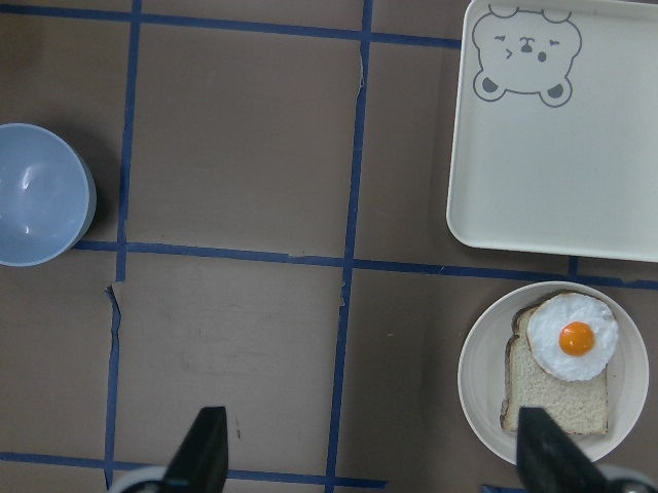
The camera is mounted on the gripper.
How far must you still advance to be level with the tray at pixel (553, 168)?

35.4 centimeters

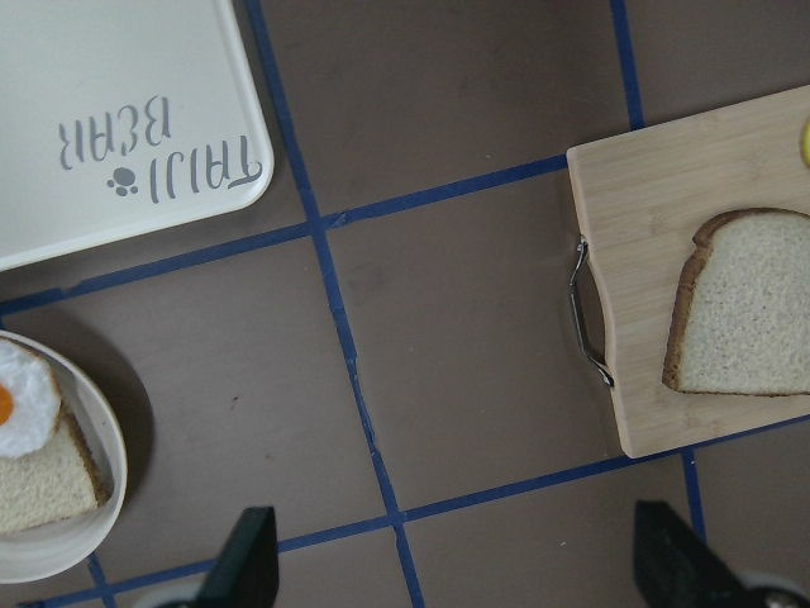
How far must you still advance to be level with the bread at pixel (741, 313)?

26.5 centimeters

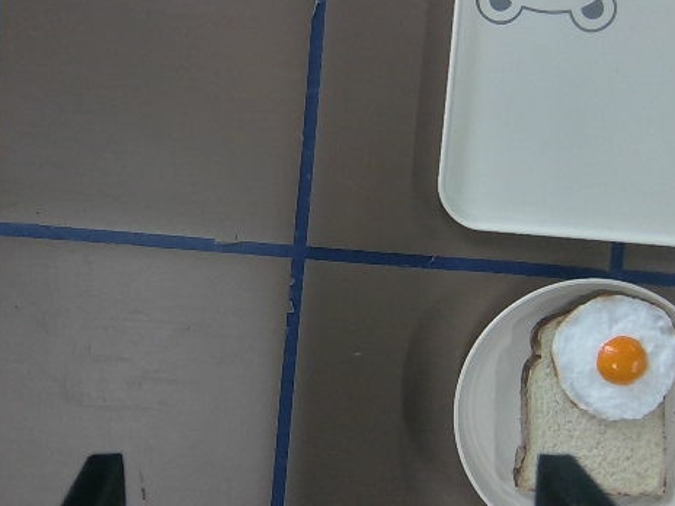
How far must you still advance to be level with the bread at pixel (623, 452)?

31.8 centimeters

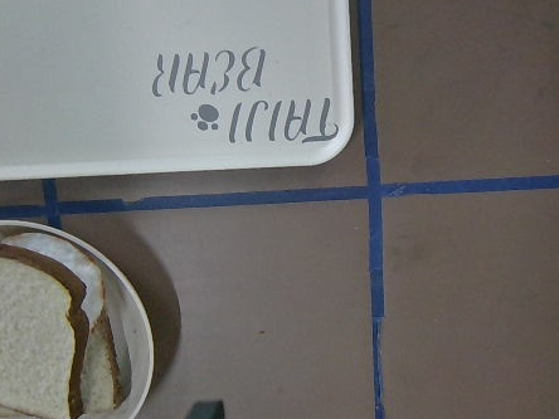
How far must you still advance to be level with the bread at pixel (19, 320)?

24.8 centimeters

